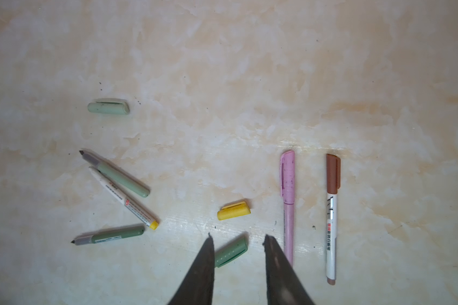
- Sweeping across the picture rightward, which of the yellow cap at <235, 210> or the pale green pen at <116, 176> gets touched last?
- the yellow cap
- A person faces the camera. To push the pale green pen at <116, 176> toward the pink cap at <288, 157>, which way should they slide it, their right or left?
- left
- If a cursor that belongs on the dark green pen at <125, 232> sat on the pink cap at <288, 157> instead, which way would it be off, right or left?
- right
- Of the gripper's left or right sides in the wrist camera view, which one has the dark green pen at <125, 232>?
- left
